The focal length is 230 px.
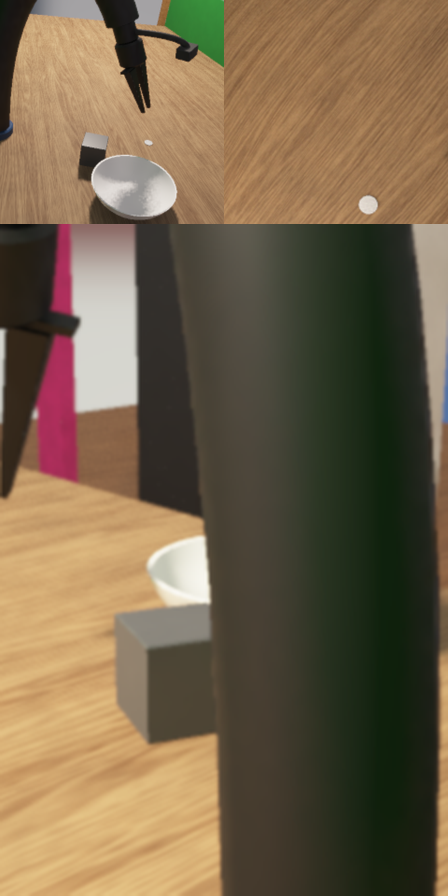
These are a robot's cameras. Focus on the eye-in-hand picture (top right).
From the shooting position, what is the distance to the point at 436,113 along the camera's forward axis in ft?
0.84

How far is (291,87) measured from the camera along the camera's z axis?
321mm

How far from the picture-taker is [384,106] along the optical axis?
0.910 feet

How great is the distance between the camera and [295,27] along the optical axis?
1.137 feet

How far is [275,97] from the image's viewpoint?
0.33m

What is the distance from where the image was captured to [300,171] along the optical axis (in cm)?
29.0

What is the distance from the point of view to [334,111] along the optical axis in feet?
0.97

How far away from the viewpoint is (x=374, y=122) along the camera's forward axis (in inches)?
10.87

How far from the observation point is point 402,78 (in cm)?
27.9
